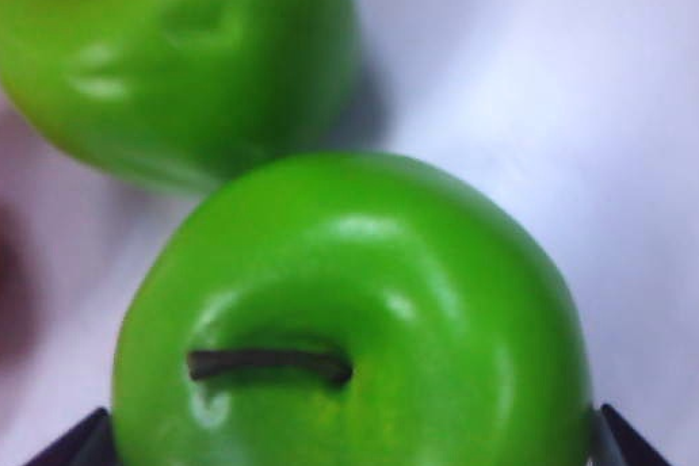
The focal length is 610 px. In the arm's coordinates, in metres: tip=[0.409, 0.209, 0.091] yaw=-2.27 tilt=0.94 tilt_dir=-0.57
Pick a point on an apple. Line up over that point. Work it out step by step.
Apple: at (171, 20)
Where the gripper would land: (355, 417)
Offset right in the picture: about -0.038 m
Offset up in the picture: about 0.072 m
Picture right, in the arm's axes = (cos(yaw), sin(yaw)) = (cos(-2.27), sin(-2.27)) = (-0.644, -0.765)
Picture up, in the arm's axes = (-sin(yaw), cos(yaw)) = (0.765, -0.644)
Move = offset right * picture right + offset up * picture up = -0.038 * (-0.644, -0.765) + 0.072 * (0.765, -0.644) = (0.080, -0.017) m
Target = tip + move = (0.409, 0.209) + (0.080, -0.017) = (0.489, 0.192) m
Distance to move = sqrt(0.080^2 + (-0.017)^2) = 0.082 m
Lined up before moving (within 0.02 m)? 0.082 >= 0.02, so no
